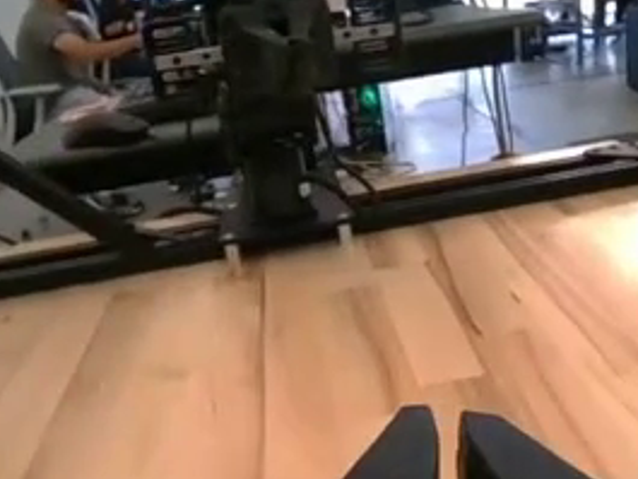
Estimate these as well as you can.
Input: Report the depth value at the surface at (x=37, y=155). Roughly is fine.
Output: 107cm
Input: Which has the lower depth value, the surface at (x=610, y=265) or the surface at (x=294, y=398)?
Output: the surface at (x=294, y=398)
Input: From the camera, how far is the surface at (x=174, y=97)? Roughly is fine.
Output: 59cm
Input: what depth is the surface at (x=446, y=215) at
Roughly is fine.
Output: 75cm
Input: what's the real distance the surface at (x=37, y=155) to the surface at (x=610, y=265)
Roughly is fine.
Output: 78cm
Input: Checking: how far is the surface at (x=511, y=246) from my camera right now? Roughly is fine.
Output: 66cm
